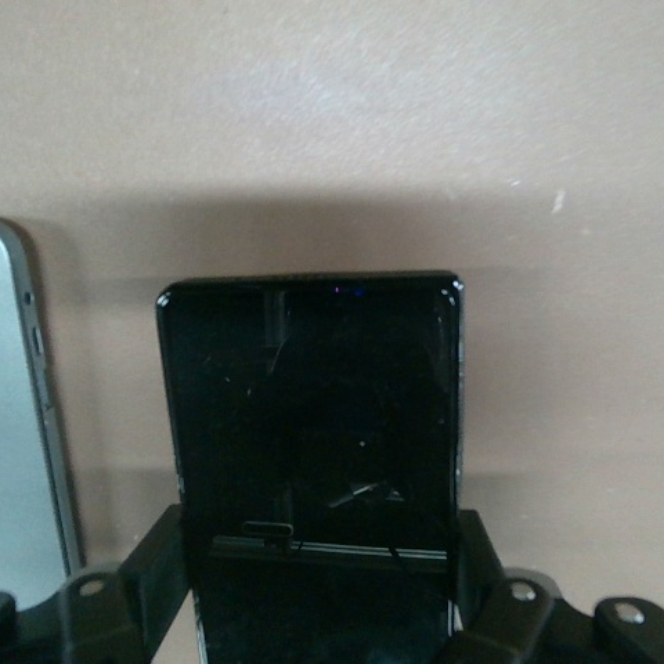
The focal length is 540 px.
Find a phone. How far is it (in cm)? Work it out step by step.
Location: (314, 383)
Opposite edges: (177, 468), (459, 468)
Apparent size = 459 - 177 = 282 px
True size ≈ 6.9 cm
Depth = focal length · true size / apparent size = 540 · 6.9 / 282 = 13.2 cm
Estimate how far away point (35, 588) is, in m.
0.17
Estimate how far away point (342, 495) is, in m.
0.13
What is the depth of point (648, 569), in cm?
17.4
